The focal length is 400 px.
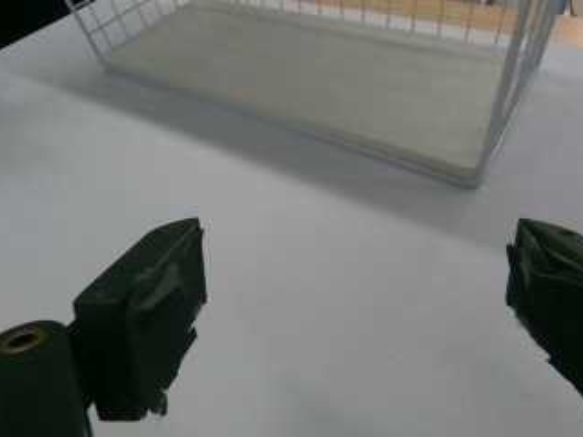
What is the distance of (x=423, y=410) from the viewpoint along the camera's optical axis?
17.8 centimetres

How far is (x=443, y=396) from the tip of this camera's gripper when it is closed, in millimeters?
116

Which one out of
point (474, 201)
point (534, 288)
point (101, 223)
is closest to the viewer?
point (534, 288)

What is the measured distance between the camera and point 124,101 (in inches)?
15.07

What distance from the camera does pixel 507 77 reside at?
0.198m

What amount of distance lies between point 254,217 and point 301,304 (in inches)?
2.89

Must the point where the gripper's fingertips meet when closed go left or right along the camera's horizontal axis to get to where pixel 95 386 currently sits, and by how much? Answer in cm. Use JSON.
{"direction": "left", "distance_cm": 5.1}

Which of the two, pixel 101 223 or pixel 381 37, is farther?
pixel 381 37

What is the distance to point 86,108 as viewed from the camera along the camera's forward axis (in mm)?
385

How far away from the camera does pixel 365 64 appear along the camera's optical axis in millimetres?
335

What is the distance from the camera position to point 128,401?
0.071m

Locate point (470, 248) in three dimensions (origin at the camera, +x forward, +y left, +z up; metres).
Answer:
(0.225, -0.105, -0.018)

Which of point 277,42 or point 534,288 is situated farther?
point 277,42

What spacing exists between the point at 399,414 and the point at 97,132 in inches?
12.92

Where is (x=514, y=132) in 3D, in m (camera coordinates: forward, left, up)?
(0.277, -0.164, 0.063)

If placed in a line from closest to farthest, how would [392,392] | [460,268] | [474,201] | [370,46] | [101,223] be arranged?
[392,392]
[460,268]
[474,201]
[101,223]
[370,46]

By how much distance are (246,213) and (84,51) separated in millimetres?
334

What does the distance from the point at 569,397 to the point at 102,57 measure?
18.81 inches

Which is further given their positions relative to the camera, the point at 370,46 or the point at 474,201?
the point at 370,46

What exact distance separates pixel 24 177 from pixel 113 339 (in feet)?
1.074

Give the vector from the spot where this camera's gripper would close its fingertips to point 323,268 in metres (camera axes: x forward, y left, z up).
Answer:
(0.123, -0.002, -0.023)

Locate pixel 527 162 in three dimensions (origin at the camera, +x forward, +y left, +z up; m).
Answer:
(0.257, -0.161, 0.038)

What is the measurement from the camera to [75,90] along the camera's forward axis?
41.1cm

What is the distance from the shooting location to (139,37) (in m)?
0.441

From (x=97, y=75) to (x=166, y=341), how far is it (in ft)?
1.382

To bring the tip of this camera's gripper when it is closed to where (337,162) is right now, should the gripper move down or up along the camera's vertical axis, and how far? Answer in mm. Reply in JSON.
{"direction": "up", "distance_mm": 47}

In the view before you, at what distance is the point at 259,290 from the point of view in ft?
0.762
